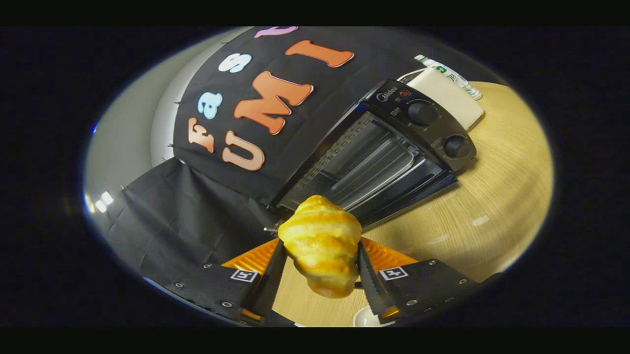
What's the camera's distance to the point at [364, 247]?
Answer:
118 mm
How far into the scene is the point at [385, 233], counting from the camera?
Answer:
255 mm
State how much farther from the camera the point at [382, 198] is than the point at [317, 273].
Answer:
151 mm
From this vantage point, how far off is the point at [331, 223]?
Answer:
120 mm
What's the as-the-crow-flies distance from the point at [389, 148] to the point at [382, 198]?
Answer:
112 mm
For the point at [332, 251] and the point at [389, 148], whose distance to the camera is larger?
Answer:
The point at [389, 148]
Find the distance between the point at [385, 233] and the point at [332, 251].
Answer:
189 mm
